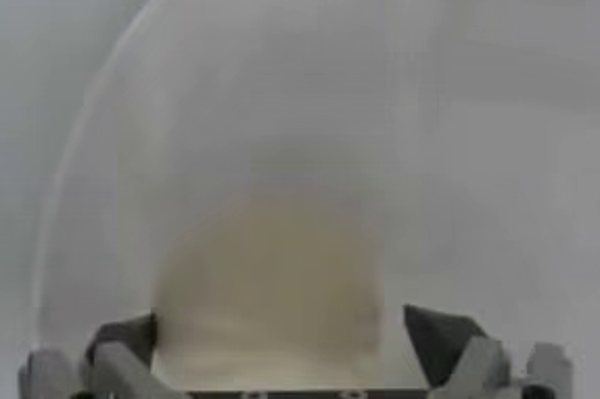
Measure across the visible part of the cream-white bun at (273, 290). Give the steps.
Actual span: about 8.3 cm
Edges: (155, 290), (383, 290)
Span in pixels = 383 - 155 = 228 px
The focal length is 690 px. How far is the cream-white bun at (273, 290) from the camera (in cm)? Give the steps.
Depth = focal length * actual span / span in pixels = 690 * 8.3 / 228 = 25.1 cm
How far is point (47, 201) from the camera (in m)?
0.235
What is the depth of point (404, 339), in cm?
25.6
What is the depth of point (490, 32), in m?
0.255
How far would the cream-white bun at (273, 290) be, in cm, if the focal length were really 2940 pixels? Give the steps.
Depth = focal length * actual span / span in pixels = 2940 * 8.3 / 228 = 107.0 cm
